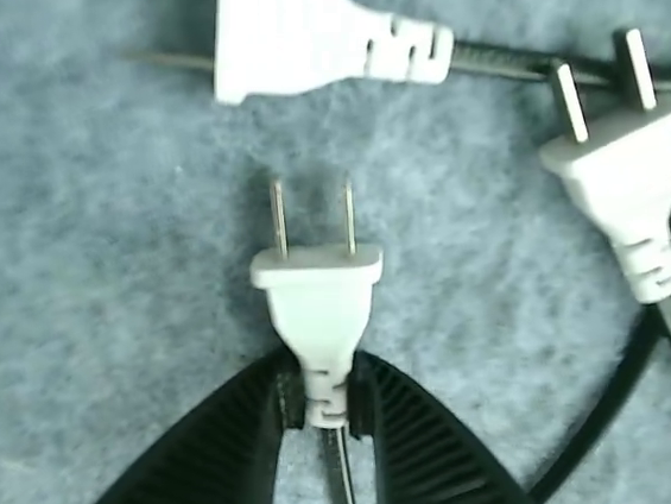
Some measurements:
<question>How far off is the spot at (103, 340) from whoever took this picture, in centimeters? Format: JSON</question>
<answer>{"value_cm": 11.6}</answer>
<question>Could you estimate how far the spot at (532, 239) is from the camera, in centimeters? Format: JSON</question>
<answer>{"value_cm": 11.3}</answer>
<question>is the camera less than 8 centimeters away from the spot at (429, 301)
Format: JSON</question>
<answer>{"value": false}</answer>
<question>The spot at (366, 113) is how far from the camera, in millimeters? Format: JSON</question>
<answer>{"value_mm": 103}</answer>
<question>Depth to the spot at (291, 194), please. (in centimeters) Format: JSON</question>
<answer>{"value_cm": 10.8}</answer>
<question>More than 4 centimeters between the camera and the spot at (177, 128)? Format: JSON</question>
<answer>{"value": true}</answer>
